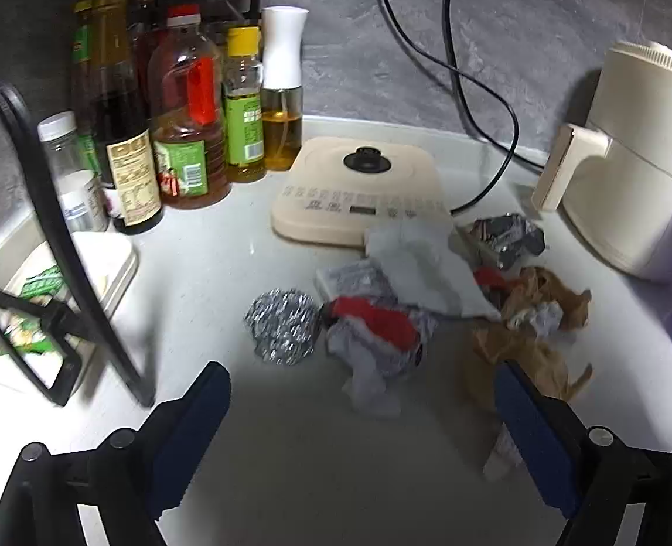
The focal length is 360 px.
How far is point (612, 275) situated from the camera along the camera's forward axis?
32.3 cm

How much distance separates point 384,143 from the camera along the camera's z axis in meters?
0.465

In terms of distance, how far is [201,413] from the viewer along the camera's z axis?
88 millimetres

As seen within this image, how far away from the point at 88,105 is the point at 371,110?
357 millimetres

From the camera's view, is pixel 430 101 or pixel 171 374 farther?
pixel 430 101

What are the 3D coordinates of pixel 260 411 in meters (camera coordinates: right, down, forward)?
(-0.046, 0.083, 0.203)

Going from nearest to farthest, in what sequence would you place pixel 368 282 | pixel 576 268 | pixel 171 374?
pixel 171 374
pixel 368 282
pixel 576 268

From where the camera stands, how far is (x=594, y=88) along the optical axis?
0.375 metres

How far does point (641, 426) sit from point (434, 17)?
494mm

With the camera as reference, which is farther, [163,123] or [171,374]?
[163,123]

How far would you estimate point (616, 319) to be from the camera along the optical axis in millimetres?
270

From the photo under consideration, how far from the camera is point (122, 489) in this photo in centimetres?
5.3

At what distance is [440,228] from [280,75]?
257 millimetres

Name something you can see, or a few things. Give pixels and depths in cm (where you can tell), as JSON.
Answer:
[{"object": "flat grey-white tissue", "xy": [419, 261], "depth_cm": 26.0}, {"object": "black rack", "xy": [42, 194]}, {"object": "shiny dark foil packet", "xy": [507, 238], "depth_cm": 29.9}]

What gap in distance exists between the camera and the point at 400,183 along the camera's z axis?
378mm

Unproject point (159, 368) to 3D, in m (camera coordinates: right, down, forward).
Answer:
(-0.121, 0.065, 0.220)

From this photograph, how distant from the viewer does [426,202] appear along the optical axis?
348mm

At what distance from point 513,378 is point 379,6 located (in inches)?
17.92
